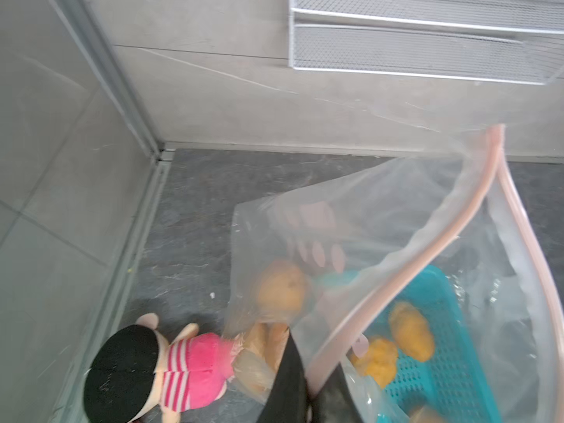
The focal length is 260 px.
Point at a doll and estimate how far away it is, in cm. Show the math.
Position in the image: (144, 372)
Opposite edges: (92, 362), (222, 394)
Size in the image = √((222 - 92)² + (394 - 362)²) = 134 px
Real size ≈ 18.3 cm
Distance from the camera = focal length × real size / size in the image = 260 × 18.3 / 134 = 35.5 cm
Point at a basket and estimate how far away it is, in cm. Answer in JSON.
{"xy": [445, 382], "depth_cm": 40.5}
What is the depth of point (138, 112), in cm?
59.6
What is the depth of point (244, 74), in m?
0.542
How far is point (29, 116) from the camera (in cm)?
37.2
